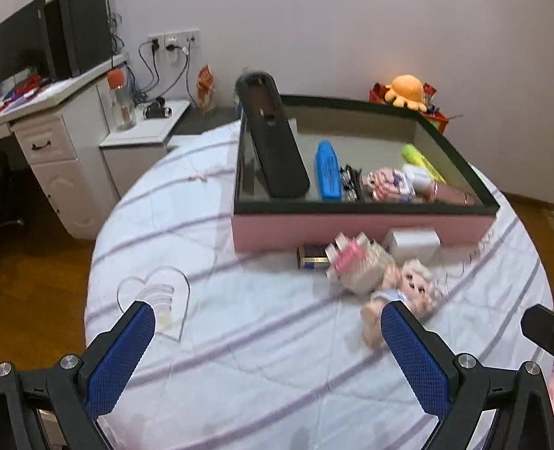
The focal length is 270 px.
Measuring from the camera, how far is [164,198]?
0.28 m

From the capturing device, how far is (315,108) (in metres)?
0.38

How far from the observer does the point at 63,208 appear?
93.7cm

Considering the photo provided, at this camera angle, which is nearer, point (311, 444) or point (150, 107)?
point (311, 444)

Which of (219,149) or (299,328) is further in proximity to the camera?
(219,149)

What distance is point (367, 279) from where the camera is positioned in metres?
0.20

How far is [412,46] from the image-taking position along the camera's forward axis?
93.7 centimetres

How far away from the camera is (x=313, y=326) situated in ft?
0.65

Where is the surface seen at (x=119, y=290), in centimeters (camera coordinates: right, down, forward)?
(-13.4, 5.6, 20.1)

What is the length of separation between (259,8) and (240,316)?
117.1 centimetres

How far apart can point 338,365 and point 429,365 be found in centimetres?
12.1

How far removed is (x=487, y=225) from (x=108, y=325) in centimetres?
38.7

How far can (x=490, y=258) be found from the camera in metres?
0.25

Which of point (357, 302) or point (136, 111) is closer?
point (357, 302)

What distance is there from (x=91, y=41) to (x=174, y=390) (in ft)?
3.99

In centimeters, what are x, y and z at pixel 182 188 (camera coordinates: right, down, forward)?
(-10.6, -4.1, 29.3)

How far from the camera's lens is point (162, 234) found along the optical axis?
0.25 m
